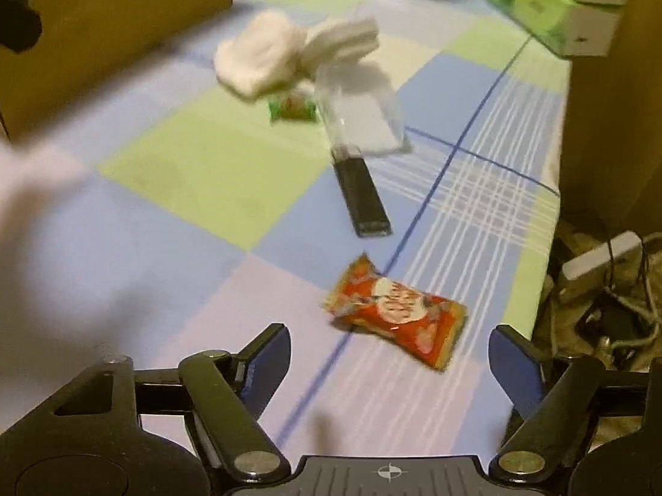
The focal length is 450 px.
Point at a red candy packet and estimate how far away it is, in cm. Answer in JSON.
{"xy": [421, 323], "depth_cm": 22.6}
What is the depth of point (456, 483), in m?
0.054
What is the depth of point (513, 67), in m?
0.492
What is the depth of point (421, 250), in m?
0.277
